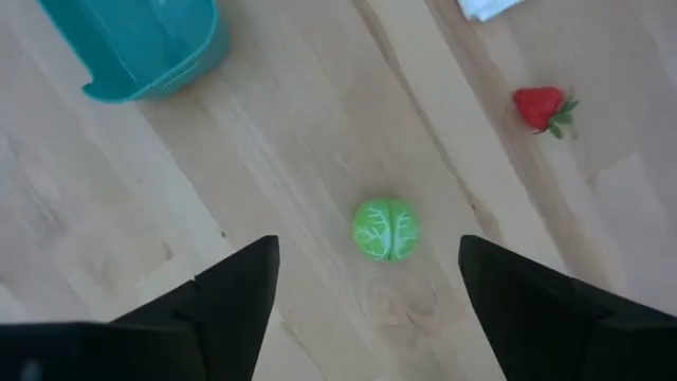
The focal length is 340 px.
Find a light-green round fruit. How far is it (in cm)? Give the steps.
Location: (385, 229)
Opposite edges: (352, 229), (419, 229)
Size in pixels = 419 − 352 = 67 px
Real size ≈ 4.9 cm
Depth = focal length × real size / size in pixels = 340 × 4.9 / 67 = 24.9 cm
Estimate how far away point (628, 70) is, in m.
0.271
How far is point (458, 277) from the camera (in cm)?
29.5
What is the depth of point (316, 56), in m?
0.267
